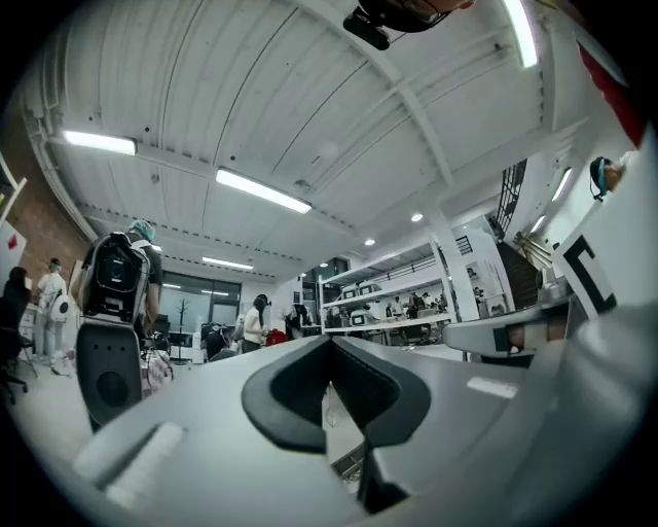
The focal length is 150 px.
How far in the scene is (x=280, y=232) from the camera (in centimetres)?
310.1

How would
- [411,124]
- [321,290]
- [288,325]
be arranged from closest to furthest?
[411,124]
[321,290]
[288,325]

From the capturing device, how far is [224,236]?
117.31 inches

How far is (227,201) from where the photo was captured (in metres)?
2.14

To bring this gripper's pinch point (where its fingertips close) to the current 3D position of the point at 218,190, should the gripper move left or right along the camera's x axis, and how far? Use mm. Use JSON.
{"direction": "left", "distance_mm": 1618}

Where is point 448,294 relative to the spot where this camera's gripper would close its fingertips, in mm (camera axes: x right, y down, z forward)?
(1242, 321, 1222)

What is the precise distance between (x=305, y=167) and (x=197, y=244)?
2.93 meters

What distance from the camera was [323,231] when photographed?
10.533 ft

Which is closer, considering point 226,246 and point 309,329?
point 226,246

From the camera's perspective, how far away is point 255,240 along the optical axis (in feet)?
10.76

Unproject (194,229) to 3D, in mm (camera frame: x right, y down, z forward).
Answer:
(-2717, -608, 2588)

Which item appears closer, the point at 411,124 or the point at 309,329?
the point at 411,124

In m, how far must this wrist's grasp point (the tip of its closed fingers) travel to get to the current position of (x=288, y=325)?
5.77

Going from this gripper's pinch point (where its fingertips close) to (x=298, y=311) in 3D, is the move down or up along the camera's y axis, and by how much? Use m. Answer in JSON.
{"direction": "down", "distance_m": 1.931}

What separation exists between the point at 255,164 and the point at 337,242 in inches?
92.78

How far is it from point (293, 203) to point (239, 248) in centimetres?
240.0

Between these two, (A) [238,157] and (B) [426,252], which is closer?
(A) [238,157]

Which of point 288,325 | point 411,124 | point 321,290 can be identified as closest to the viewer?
point 411,124

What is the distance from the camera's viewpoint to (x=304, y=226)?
3031 millimetres

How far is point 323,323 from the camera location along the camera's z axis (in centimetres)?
259.3

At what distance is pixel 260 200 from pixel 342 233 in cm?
157.0

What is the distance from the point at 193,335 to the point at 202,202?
363.1 cm

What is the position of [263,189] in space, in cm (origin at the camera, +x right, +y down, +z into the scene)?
(-72.4, -78.6, 161.5)

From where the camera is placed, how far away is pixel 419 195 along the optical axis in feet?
7.37

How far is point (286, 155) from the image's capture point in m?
1.63

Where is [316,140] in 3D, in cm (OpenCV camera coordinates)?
(-12.2, -132.4, 148.9)

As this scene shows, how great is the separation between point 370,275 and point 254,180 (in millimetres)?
2292
